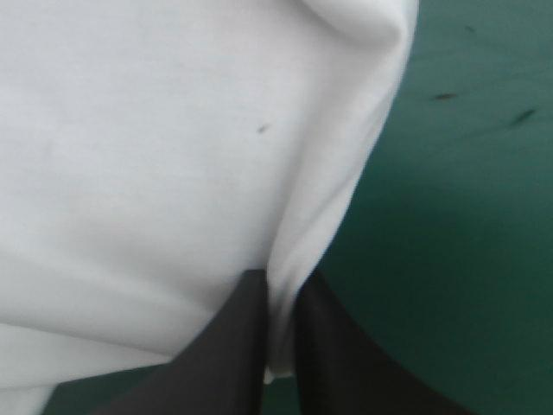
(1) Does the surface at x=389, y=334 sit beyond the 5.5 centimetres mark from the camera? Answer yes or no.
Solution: Yes.
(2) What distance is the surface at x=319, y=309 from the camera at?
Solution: Its depth is about 9.4 centimetres.
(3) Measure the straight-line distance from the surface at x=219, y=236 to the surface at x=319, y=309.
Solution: Estimated: 3.3 centimetres.
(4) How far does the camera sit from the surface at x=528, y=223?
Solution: The surface at x=528, y=223 sits about 10.0 centimetres away.
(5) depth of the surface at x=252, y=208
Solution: It's roughly 10.8 centimetres from the lens.
